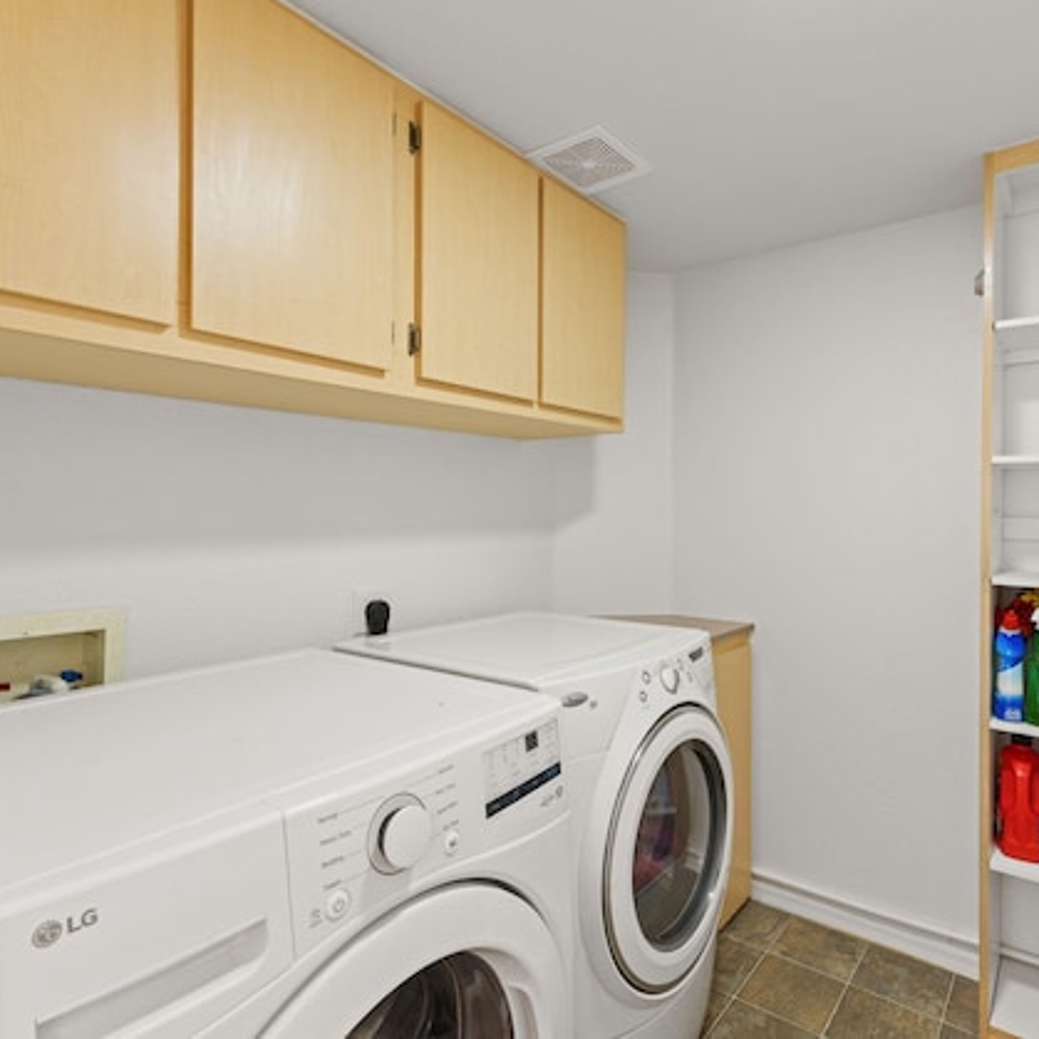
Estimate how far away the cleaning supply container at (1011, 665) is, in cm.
176.9
